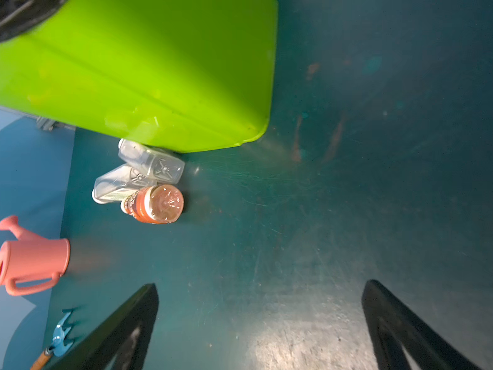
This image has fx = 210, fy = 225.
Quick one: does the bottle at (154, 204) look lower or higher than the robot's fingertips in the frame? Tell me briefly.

In the frame, the bottle at (154, 204) appears higher than the robot's fingertips.

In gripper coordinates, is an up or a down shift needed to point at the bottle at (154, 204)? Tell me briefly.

It's down.

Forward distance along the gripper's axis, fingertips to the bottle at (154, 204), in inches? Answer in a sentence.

For the fingertips to be even with the bottle at (154, 204), the arm must advance 7.8 in.

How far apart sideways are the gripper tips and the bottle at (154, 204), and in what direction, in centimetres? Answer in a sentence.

The horizontal offset in the image from the tool tip to the bottle at (154, 204) is 14.1 cm left.

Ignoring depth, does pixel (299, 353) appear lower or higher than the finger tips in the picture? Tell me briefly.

In the picture, pixel (299, 353) appears lower than the finger tips.

